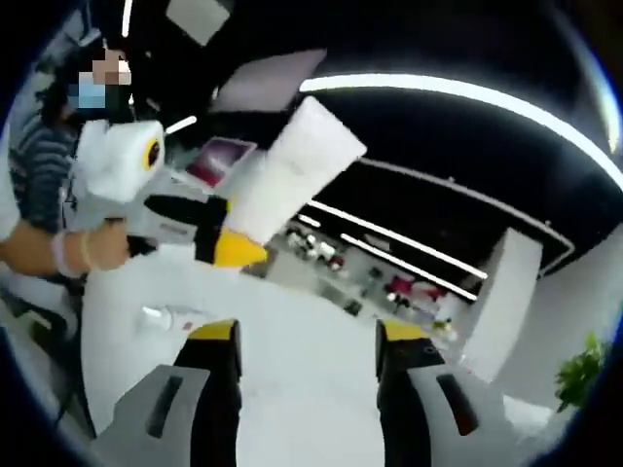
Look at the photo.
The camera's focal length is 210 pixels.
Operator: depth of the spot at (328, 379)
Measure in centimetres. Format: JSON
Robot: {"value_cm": 31.2}
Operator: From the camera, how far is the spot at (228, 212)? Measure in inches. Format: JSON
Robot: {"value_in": 7.5}
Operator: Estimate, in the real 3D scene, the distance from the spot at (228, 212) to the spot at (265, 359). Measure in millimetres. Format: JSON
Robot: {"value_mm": 243}
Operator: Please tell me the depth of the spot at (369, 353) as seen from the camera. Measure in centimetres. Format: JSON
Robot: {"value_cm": 62.4}
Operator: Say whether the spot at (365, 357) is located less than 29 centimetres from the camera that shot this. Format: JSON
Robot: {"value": false}
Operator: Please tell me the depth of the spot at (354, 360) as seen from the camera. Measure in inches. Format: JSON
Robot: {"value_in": 19.0}
